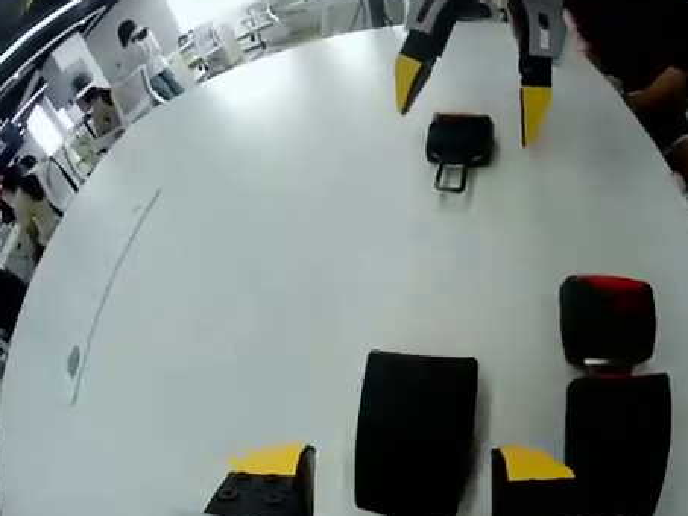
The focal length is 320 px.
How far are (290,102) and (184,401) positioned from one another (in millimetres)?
345

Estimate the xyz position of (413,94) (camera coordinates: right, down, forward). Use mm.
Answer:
(50, -131, 227)

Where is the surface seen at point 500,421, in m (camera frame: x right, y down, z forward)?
(0.072, 0.077, 0.124)

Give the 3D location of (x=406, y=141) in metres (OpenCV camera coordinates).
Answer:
(0.049, -0.099, 0.255)

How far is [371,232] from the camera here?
0.210m

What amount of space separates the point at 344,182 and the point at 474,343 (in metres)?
0.155

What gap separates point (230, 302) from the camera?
0.702 feet

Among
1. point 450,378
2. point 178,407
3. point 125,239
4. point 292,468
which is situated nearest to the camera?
point 292,468

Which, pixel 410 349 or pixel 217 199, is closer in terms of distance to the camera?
pixel 410 349

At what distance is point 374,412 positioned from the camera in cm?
11.9

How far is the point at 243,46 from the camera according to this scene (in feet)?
10.268

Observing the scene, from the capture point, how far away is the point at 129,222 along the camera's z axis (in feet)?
1.133

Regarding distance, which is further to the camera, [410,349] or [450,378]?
[410,349]

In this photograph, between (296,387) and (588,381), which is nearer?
(588,381)

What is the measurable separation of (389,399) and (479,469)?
0.058 m

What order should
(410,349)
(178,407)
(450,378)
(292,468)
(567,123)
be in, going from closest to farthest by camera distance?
1. (292,468)
2. (450,378)
3. (410,349)
4. (178,407)
5. (567,123)

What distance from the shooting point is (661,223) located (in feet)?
0.477

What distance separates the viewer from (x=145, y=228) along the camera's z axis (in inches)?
12.54

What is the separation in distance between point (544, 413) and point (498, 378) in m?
0.030

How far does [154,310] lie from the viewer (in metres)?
0.239

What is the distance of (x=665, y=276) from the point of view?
0.126 metres

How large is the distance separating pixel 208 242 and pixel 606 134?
0.368m

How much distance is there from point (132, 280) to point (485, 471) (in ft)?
1.090
